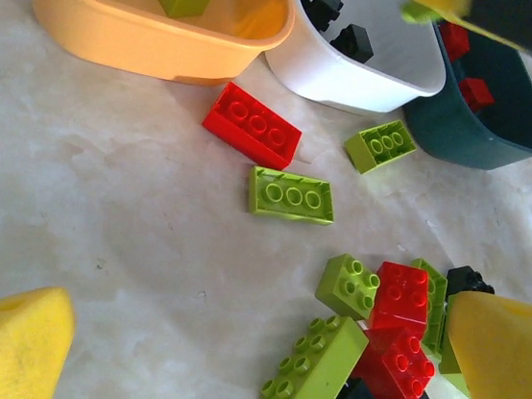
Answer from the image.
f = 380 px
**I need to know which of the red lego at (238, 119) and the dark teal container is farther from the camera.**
the dark teal container

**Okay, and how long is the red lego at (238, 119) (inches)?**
2.5 inches

